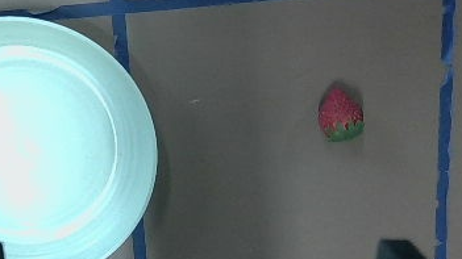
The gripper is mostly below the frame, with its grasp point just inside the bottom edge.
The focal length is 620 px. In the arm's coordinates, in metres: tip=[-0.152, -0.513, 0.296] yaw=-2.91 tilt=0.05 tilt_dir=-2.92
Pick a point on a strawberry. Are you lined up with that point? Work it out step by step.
Strawberry: pixel (340, 113)
Spot straight below the gripper: (148, 77)
Offset right in the picture ~ 0.136 m
Offset up in the picture ~ -0.025 m
Picture right, in the arm's axes = (cos(yaw), sin(yaw)) = (cos(-2.91), sin(-2.91)) = (-0.973, -0.230)
Picture up, in the arm's axes = (-sin(yaw), cos(yaw)) = (0.230, -0.973)
Move = offset right * picture right + offset up * picture up = 0.136 * (-0.973, -0.230) + (-0.025) * (0.230, -0.973) = (-0.138, -0.007) m
New position = tip + move = (-0.152, -0.513) + (-0.138, -0.007) = (-0.290, -0.520) m
Length of the move = sqrt((-0.138)**2 + (-0.007)**2) = 0.138 m
Lined up (within 0.02 m)? 0.138 >= 0.02, so no
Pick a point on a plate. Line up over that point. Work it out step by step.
Plate: pixel (16, 142)
Spot straight below the gripper: (148, 77)
Offset right in the picture ~ -0.098 m
Offset up in the picture ~ -0.046 m
Picture right, in the arm's axes = (cos(yaw), sin(yaw)) = (cos(-2.91), sin(-2.91)) = (-0.973, -0.230)
Picture up, in the arm's axes = (-sin(yaw), cos(yaw)) = (0.230, -0.973)
Move = offset right * picture right + offset up * picture up = -0.098 * (-0.973, -0.230) + (-0.046) * (0.230, -0.973) = (0.085, 0.067) m
New position = tip + move = (-0.152, -0.513) + (0.085, 0.067) = (-0.067, -0.446) m
Length of the move = sqrt(0.085**2 + 0.067**2) = 0.108 m
Lined up before the move (within 0.02 m)? 0.108 >= 0.02, so no
